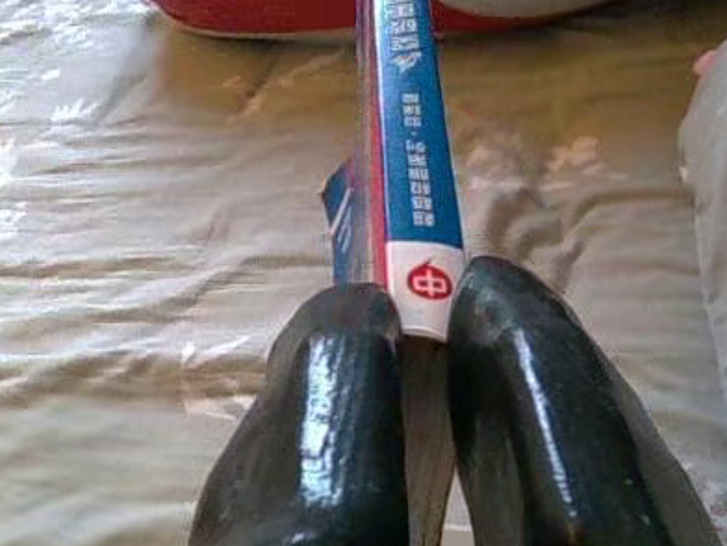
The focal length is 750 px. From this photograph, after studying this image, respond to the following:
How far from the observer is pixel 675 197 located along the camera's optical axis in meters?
0.549

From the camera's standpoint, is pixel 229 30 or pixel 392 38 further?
pixel 229 30

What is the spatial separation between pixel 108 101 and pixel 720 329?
0.643 metres

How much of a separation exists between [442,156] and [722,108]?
0.470 m

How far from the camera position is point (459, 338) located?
88mm

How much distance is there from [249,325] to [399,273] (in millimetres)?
441

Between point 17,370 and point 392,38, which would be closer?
point 392,38

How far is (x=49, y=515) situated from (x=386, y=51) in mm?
407

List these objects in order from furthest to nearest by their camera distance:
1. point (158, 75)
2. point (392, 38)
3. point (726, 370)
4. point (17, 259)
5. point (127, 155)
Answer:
point (158, 75), point (127, 155), point (17, 259), point (726, 370), point (392, 38)

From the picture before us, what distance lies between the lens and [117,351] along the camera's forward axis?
534 mm

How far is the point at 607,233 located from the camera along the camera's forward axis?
0.546m

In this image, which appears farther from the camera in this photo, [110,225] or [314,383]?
[110,225]

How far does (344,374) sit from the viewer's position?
0.221 ft

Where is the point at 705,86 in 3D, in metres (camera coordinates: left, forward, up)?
(-0.257, 0.553, 0.140)

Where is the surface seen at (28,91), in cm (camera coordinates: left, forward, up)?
(36.5, 84.1, 19.5)

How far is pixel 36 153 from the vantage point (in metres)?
0.750

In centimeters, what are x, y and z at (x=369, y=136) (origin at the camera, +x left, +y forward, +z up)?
(-0.1, 12.4, 2.2)

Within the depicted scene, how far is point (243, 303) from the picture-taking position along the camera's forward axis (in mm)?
551

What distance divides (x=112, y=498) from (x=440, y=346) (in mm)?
406

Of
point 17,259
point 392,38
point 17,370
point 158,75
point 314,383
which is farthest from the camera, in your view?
point 158,75

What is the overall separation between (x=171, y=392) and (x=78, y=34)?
59.0cm

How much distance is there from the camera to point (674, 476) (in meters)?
0.063

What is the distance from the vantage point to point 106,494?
1.472 feet
